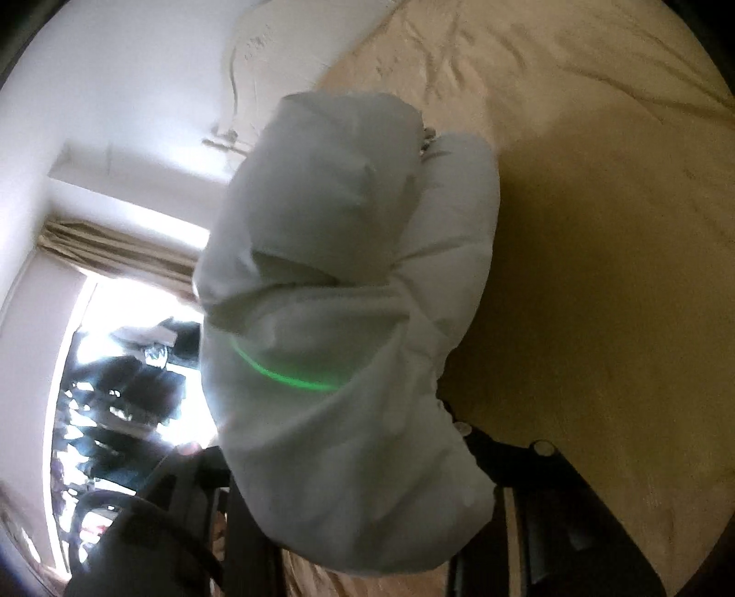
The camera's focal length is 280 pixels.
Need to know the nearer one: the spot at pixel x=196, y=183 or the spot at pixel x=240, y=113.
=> spot at pixel x=240, y=113
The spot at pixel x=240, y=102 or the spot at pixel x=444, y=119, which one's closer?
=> spot at pixel x=444, y=119
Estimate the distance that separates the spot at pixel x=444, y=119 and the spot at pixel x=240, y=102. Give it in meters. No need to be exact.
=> 1.35
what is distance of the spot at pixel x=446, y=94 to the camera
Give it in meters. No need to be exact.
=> 0.36
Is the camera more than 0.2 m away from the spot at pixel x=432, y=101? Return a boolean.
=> true
